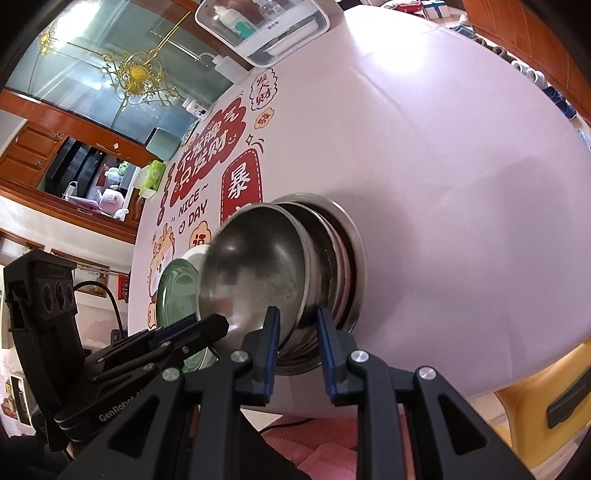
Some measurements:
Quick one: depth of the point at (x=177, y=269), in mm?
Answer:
319 mm
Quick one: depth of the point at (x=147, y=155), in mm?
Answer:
793 mm
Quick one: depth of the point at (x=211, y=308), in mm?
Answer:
167 mm
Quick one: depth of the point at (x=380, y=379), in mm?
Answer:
64 mm
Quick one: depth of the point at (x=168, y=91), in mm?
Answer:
576 mm
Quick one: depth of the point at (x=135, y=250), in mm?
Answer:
726 mm
